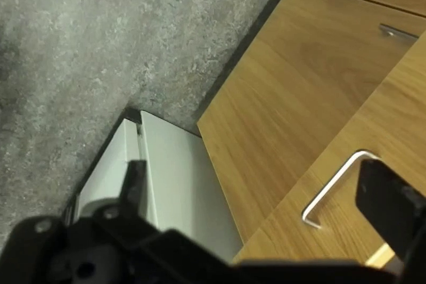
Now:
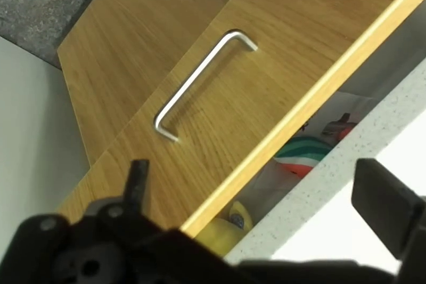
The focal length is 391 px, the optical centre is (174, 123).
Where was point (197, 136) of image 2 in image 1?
[336, 226]
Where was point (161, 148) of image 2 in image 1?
[307, 233]
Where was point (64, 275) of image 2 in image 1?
on the gripper
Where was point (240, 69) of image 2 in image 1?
hidden
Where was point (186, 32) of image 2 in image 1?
[315, 121]
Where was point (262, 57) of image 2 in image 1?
hidden
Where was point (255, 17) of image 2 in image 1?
[377, 133]
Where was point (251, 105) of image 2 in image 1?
hidden
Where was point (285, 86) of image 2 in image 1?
hidden
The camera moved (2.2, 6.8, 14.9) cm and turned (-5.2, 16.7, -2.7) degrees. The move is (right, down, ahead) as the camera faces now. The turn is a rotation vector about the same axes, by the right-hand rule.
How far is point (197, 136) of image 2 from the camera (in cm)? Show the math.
In image 1: (336, 226)
Lens distortion: small
Without the rotation = (336, 226) rotated by (5.2, -16.7, 2.7) degrees = (208, 187)
Disparity in y = 187 − 136 = 51 px
Pixels from centre = 187 − 123 = 64 px
Depth = (focal length × move down − pixels from centre × move ahead) ÷ disparity = (391 × 6.8 − 64 × 14.9) ÷ 51 = (2658.8 − 953.6) ÷ 51 = 1705.2 ÷ 51 = 33.4 cm
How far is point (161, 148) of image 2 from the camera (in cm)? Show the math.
In image 1: (307, 233)
Lens distortion: small
Without the rotation = (307, 233) rotated by (5.2, -16.7, 2.7) degrees = (183, 194)
Disparity in y = 194 − 148 = 46 px
Pixels from centre = 194 − 123 = 71 px
Depth = (focal length × move down − pixels from centre × move ahead) ÷ disparity = (391 × 6.8 − 71 × 14.9) ÷ 46 = (2658.8 − 1057.9) ÷ 46 = 1600.9 ÷ 46 = 34.8 cm
